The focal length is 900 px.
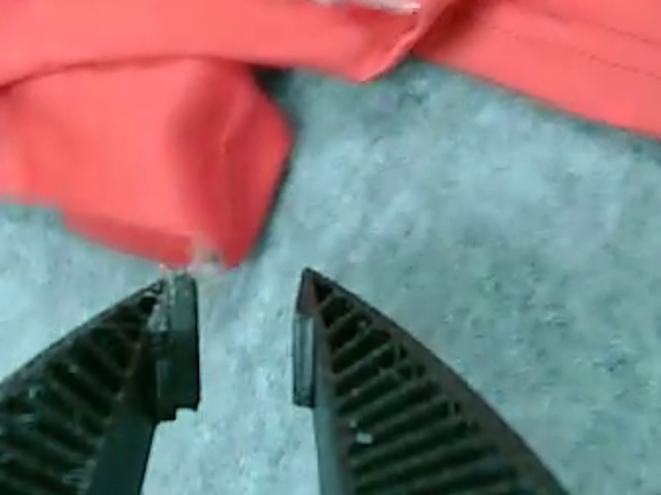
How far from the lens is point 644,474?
0.603 feet

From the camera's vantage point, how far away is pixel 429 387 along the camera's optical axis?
108 mm

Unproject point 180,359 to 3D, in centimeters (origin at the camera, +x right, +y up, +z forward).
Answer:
(-2.0, -1.5, 12.3)

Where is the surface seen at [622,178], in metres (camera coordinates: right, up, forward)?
(0.057, 0.014, 0.184)

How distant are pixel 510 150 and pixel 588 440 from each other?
0.06 metres

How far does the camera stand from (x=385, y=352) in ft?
0.38

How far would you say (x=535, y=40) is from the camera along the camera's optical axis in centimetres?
17.7

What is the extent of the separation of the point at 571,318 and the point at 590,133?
0.04 metres

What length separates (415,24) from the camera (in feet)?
0.52

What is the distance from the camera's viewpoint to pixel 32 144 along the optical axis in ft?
0.55

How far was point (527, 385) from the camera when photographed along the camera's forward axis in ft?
0.60

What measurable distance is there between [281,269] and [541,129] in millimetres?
59

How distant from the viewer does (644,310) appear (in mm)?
184

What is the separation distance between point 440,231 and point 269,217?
0.03 m

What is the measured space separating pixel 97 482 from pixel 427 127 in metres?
0.11

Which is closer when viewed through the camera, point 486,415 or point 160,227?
point 486,415

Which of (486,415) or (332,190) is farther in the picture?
(332,190)

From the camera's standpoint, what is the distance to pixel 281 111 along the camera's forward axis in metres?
0.18

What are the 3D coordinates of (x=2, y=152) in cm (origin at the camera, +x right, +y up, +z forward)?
(-6.4, 1.8, 16.9)

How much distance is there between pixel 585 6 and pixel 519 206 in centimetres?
4.0

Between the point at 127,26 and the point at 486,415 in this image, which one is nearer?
the point at 486,415
